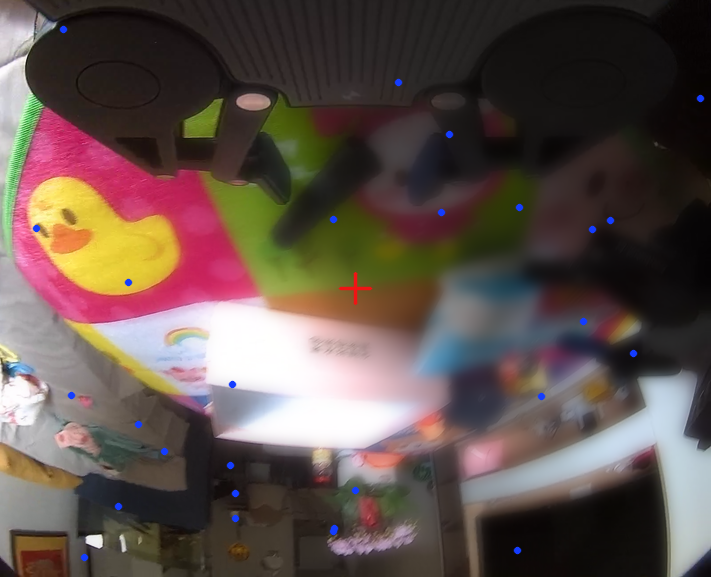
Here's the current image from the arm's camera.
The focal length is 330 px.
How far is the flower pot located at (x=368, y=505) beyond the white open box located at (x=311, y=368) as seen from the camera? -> 0.886 m.
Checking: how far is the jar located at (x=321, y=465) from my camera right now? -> 1.223 m.
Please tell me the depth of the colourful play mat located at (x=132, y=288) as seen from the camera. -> 0.222 m.
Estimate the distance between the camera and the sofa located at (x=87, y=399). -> 0.741 m.
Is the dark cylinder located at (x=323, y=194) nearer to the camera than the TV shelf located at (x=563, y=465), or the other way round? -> The dark cylinder.
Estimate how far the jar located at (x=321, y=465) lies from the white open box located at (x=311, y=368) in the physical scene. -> 1.221 m.
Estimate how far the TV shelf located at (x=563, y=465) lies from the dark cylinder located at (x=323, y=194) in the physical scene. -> 2.090 m.
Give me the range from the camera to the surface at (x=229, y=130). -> 0.065 m.
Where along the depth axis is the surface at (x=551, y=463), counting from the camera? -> 1.492 m.
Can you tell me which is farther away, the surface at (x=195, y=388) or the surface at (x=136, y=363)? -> The surface at (x=195, y=388).
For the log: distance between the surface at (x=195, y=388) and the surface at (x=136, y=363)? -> 0.088 m.
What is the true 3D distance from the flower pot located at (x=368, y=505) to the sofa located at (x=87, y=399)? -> 1.116 m.
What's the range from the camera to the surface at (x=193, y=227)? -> 0.186 m.
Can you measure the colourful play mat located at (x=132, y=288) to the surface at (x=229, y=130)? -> 0.218 m.
